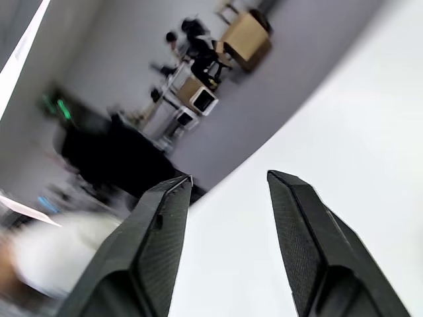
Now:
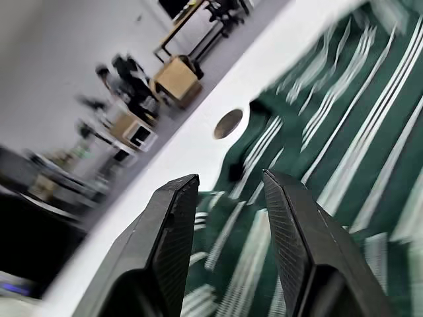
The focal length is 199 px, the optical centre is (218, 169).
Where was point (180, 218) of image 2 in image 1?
on the gripper
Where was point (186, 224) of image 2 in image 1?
on the gripper
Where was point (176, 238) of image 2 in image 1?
on the gripper
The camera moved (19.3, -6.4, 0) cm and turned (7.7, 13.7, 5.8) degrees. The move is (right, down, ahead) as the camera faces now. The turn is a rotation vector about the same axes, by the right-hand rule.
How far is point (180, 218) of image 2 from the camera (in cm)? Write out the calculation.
Match in image 1: it moves with the camera, so can't triangulate
Depth by eye ≈ 7.1 cm
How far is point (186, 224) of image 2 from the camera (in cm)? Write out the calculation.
Match in image 1: it moves with the camera, so can't triangulate
Depth by eye ≈ 7.8 cm
